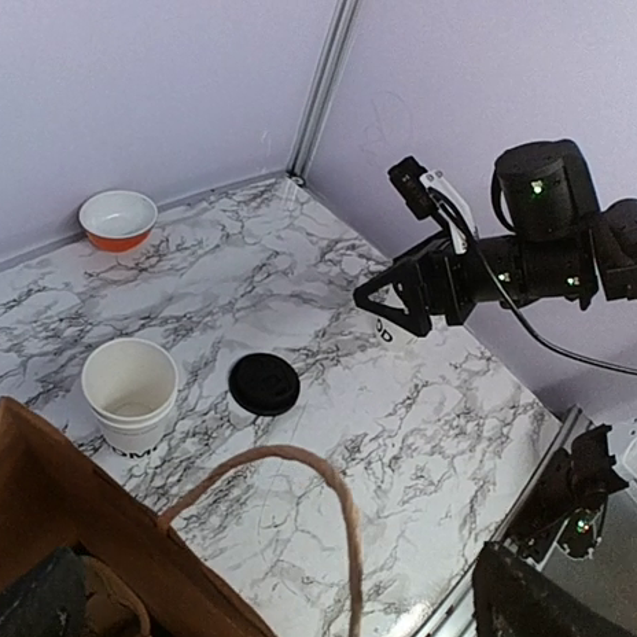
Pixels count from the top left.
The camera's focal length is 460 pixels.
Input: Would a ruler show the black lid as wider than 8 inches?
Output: no
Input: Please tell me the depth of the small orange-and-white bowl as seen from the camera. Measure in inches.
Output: approx. 26.9 inches
